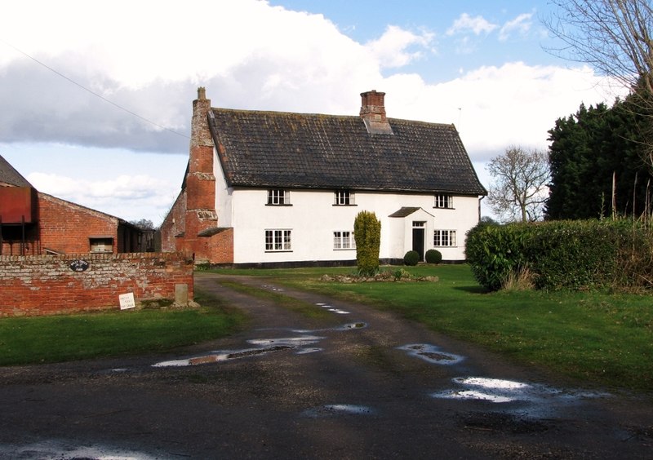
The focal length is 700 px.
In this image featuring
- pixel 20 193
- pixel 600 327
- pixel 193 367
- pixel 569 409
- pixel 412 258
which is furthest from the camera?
pixel 412 258

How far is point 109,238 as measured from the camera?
31.9m

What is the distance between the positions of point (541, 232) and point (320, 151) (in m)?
25.6

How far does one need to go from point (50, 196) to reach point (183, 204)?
18063 mm

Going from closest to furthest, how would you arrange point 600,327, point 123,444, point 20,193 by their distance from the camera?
point 123,444 < point 600,327 < point 20,193

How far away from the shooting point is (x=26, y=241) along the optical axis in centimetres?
3066

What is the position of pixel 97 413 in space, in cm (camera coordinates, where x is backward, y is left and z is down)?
(-810, 264, 212)

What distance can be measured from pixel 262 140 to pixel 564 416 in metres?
37.4

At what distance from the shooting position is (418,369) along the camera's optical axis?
35.3 ft

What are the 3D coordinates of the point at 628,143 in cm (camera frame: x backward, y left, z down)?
(-4134, -1774, -511)

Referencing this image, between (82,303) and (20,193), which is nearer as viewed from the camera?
(82,303)

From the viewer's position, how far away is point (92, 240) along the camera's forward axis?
31.8 meters

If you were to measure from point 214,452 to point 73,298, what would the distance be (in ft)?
41.5

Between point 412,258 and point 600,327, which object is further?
point 412,258

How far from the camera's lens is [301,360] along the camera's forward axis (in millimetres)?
11602

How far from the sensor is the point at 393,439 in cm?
697

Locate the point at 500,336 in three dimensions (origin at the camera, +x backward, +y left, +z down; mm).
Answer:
(-13750, -3409, 2084)

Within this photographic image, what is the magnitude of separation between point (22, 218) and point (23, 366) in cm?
1972

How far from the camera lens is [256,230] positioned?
42125 mm

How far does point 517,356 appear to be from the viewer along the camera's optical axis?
11695 mm

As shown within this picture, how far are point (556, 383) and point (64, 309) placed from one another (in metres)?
12.9

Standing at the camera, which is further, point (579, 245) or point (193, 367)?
point (579, 245)

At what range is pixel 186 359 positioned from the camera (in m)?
11.9
